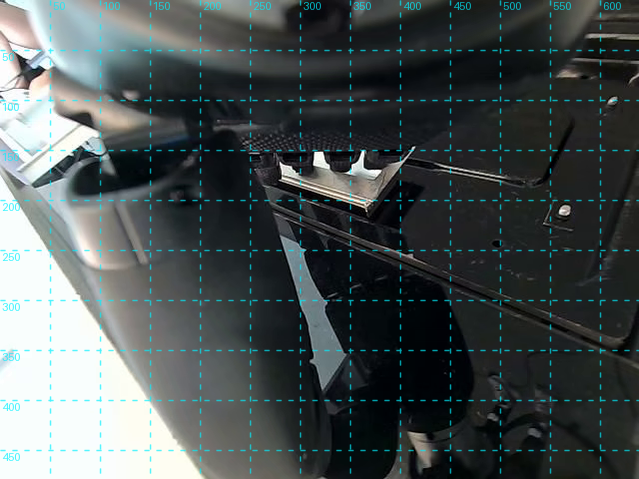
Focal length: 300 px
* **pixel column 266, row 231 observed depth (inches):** 2.5
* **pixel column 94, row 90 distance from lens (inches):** 1.8
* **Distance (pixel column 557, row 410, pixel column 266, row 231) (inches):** 4.6
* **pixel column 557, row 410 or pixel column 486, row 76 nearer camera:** pixel column 486, row 76
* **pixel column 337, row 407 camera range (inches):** 4.6
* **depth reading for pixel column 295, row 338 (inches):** 2.8
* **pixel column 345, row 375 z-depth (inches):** 5.4
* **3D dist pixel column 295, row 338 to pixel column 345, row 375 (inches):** 3.1
